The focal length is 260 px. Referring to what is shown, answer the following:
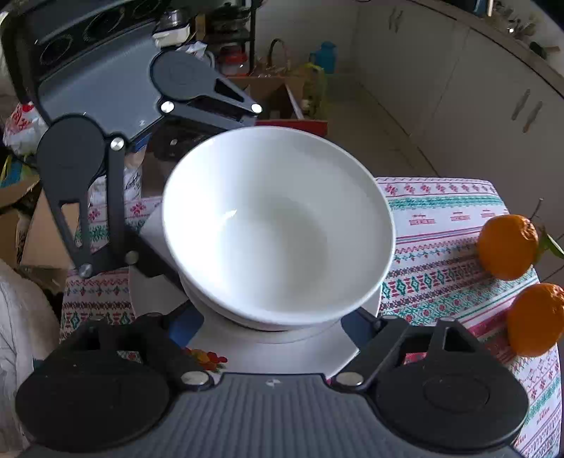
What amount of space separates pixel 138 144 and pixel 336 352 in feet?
0.593

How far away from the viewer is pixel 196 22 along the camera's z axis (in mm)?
870

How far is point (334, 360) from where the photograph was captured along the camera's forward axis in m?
0.157

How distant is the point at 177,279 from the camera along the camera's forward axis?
0.465 ft

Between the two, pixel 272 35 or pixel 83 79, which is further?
pixel 272 35

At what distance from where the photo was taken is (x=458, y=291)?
22.4 cm

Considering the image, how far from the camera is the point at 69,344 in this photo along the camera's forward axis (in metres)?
0.060

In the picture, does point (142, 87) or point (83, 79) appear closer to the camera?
point (83, 79)

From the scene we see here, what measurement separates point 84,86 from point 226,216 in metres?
0.117

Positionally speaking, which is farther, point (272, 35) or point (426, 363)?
point (272, 35)

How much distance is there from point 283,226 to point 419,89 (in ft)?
4.147

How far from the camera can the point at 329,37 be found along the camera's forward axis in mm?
1211

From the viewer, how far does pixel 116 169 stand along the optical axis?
0.119m

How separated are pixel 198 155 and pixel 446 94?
1.167 metres

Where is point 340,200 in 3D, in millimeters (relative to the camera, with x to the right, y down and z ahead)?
(36, -22, 135)

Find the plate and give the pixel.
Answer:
(267, 348)

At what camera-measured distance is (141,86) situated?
123mm

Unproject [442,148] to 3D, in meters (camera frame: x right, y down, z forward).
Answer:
(0.740, -0.410, 0.917)
